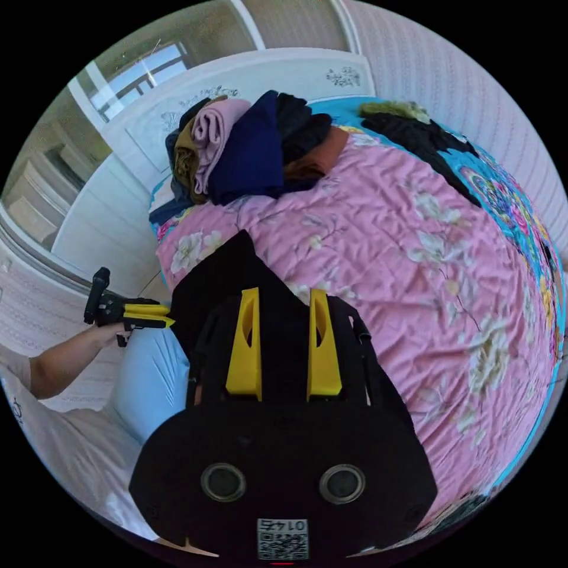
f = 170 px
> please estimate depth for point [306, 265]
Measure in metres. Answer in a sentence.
The estimated depth of point [306, 265] from the camera is 0.28 metres.
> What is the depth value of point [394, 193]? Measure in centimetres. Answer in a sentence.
The depth of point [394, 193] is 29 centimetres.
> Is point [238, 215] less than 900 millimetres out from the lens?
Yes.
